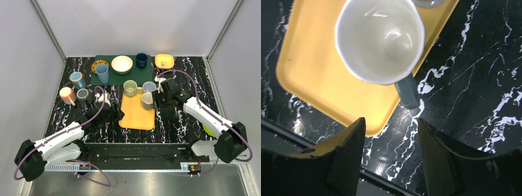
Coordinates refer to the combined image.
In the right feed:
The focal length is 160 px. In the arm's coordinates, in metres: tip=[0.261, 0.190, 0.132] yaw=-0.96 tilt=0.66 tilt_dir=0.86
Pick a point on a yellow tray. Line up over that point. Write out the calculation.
Yellow tray: pixel (314, 69)
Where the gripper would land: (405, 94)
Offset right in the picture ≈ -0.164 m
Offset up in the picture ≈ 0.041 m
Picture right, in the arm's axes = (cos(yaw), sin(yaw)) = (cos(-0.96), sin(-0.96)) = (0.574, -0.819)
Picture up, in the arm's axes = (-sin(yaw), cos(yaw)) = (0.819, 0.574)
Move = offset right × picture right + offset up × picture up = -0.164 × (0.574, -0.819) + 0.041 × (0.819, 0.574) = (-0.061, 0.158) m
New position = tip + move = (0.261, 0.190) + (-0.061, 0.158) = (0.200, 0.348) m
Length of the move = √((-0.061)² + 0.158²) = 0.169 m
Lined up already (within 0.02 m)? 0.169 ≥ 0.02, so no
